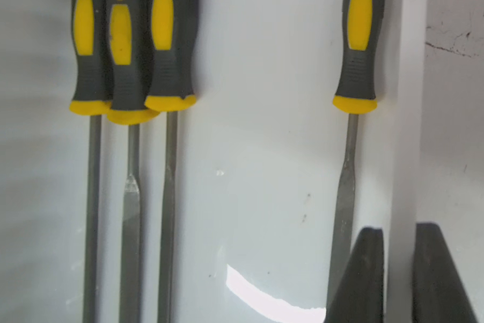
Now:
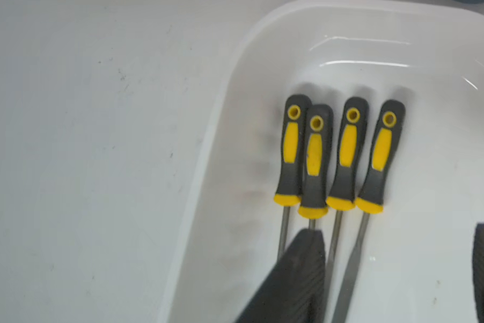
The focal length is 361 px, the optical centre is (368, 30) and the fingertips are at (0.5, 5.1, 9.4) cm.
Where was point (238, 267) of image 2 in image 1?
[29, 197]
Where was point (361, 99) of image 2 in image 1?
out of view
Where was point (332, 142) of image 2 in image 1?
[146, 13]
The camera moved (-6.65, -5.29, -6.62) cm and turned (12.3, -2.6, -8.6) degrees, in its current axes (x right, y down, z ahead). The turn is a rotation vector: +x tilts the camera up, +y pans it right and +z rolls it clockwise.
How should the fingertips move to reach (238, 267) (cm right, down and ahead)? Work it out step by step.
In image 1: (29, 197)
Lens distortion: small
With the camera's turn undone = (29, 197) rotated by (-12.3, 2.6, 8.6) degrees = (-6, 233)
Shift in x = -6 − 238 = -244 px
Pixels from centre = -6 − 368 = -374 px
Depth = (focal length × move right − pixels from centre × move ahead) ÷ shift = (361 × (-6.65) − (-374) × (-6.62)) ÷ (-244) = (-2400.65 − 2475.88) ÷ (-244) = -4876.53 ÷ (-244) = 20.0 cm
Right of the camera ≈ -7.3 cm
Down from the camera ≈ 12.3 cm
From the fingertips = (right, down, depth) − fingertips = (-7.3, 12.3, 20.0) − (0.5, 5.1, 9.4) = (-7.8, 7.2, 10.6) cm
Would closing now pinch that exact spot? no
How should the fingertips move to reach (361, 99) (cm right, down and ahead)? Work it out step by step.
In image 1: out of view, so can't triangulate
Depth ≈ 23.4 cm
Right of the camera ≈ -0.5 cm
Down from the camera ≈ 4.2 cm
From the fingertips = (right, down, depth) − fingertips = (-0.5, 4.2, 23.4) − (0.5, 5.1, 9.4) = (-1.0, -0.9, 14.0) cm
Would closing now pinch that exact spot? no
